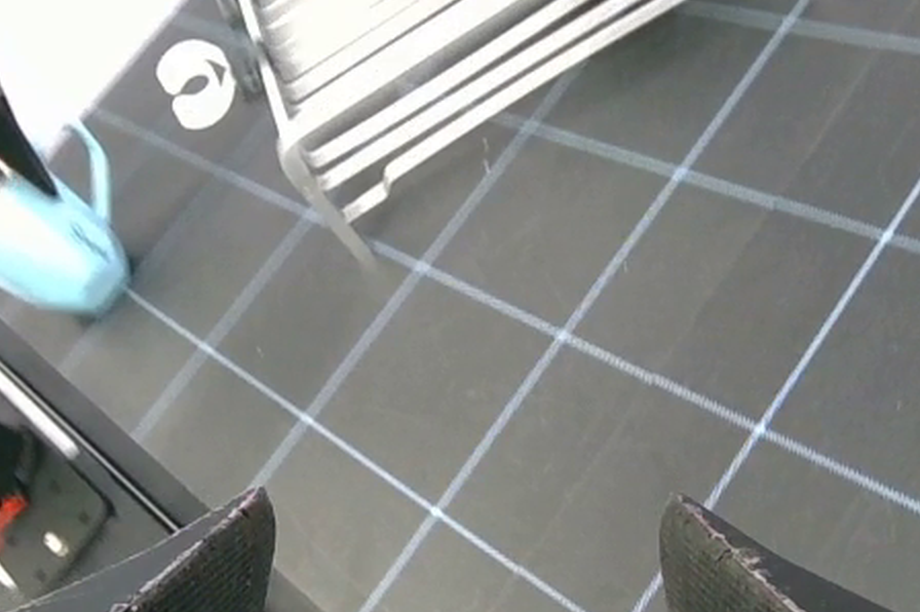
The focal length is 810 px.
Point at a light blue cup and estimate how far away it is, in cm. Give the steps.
Position in the image: (58, 257)
Opposite edges: (4, 182), (125, 283)
Apparent size = √((125 - 4)² + (283 - 182)²) = 158 px
Physical size ≈ 10.0 cm
Distance from the camera = focal length × physical size / apparent size = 810 × 10.0 / 158 = 51.3 cm
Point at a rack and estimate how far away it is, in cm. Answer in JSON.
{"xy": [424, 48], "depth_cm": 39.0}
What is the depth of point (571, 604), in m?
0.345
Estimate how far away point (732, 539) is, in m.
0.120
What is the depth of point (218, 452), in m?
0.462
